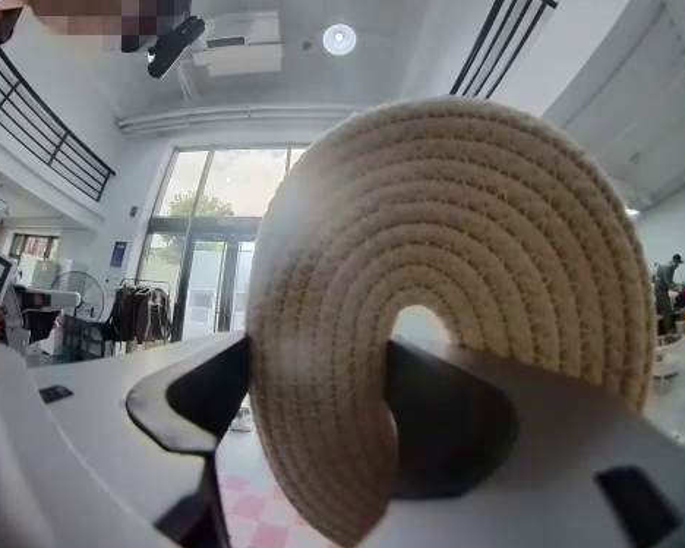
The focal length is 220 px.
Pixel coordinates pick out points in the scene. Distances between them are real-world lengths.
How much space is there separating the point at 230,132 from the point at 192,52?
1.750 metres

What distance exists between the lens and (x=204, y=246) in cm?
320.5

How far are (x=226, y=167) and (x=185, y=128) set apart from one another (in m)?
1.383

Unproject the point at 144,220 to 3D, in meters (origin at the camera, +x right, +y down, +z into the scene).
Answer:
(-3.484, -0.788, 2.913)

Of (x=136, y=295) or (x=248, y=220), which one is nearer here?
(x=136, y=295)

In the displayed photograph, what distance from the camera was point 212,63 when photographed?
226.1 cm

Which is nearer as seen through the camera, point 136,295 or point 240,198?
point 136,295

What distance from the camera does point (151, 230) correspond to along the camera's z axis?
305.0 centimetres

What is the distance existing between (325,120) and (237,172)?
196.9 cm

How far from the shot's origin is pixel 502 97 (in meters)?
1.266

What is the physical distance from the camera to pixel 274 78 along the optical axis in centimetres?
319.6

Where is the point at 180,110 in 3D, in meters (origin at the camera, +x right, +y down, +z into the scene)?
(-3.040, -2.960, 2.745)

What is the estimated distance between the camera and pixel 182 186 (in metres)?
3.333

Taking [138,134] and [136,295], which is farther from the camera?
[138,134]

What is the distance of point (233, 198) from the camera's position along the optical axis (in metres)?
3.425

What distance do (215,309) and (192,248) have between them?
1117mm

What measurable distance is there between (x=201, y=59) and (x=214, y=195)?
2.480 meters

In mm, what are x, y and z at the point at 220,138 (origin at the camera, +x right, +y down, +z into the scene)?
(-2422, -2622, 3413)

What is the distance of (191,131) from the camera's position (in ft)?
10.708

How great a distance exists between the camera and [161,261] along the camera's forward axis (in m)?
3.062

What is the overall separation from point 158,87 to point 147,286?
14.122 feet
